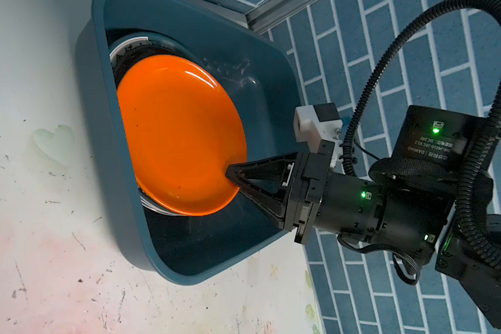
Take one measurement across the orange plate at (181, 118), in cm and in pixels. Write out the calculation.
True size ~ 15.3 cm
Opposite edges: (167, 55), (203, 215)
Apparent size = sqrt((203 - 167)**2 + (215 - 55)**2) = 164 px
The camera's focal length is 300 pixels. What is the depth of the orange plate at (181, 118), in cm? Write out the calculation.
Depth = focal length * true size / apparent size = 300 * 15.3 / 164 = 28.0 cm
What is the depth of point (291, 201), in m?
0.250
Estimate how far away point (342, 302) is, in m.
0.637
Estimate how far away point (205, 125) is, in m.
0.327
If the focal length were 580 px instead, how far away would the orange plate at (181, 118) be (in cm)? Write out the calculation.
Depth = focal length * true size / apparent size = 580 * 15.3 / 164 = 54.1 cm
